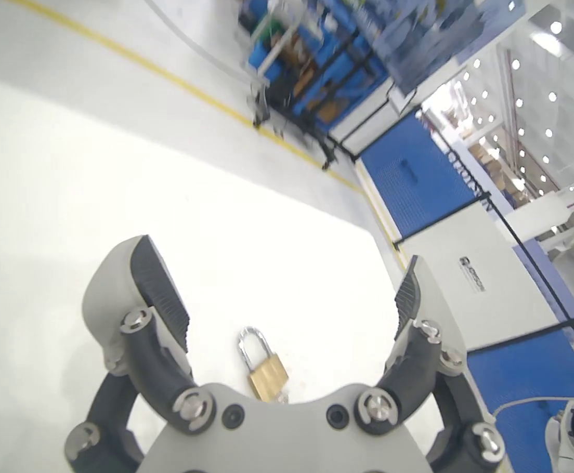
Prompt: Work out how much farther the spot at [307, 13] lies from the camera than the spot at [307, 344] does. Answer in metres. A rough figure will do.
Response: 1.9

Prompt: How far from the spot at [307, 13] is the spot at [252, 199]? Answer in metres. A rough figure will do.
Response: 2.7

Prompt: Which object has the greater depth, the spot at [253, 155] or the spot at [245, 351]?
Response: spot at [253, 155]

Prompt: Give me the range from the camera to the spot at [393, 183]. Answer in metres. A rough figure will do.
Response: 3.5

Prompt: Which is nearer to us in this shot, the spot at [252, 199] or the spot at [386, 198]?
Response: spot at [252, 199]

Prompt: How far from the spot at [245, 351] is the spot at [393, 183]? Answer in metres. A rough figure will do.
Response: 3.7

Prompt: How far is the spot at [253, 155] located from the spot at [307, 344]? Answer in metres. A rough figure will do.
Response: 1.7

